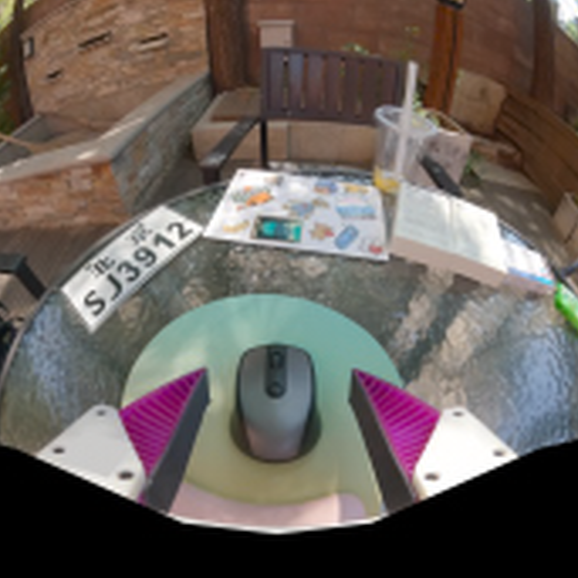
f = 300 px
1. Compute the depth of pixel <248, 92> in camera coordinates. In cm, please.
222.5
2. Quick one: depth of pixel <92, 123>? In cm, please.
249.8
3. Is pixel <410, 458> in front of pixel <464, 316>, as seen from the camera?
Yes.
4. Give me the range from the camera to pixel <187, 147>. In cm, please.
204.3
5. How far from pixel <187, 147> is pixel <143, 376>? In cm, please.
227.7
